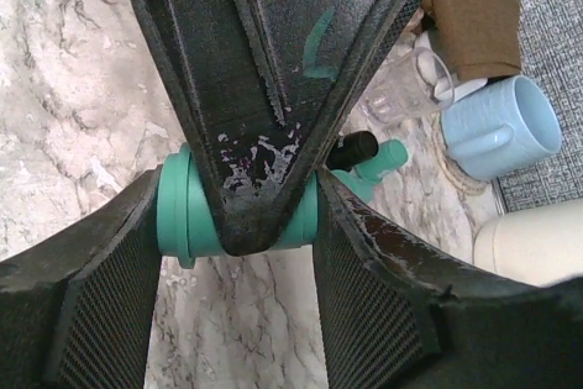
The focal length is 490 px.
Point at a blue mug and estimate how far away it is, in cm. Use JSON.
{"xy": [499, 130], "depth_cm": 47.5}
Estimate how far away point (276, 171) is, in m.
0.116
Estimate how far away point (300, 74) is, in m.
0.112
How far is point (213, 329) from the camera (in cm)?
31.5
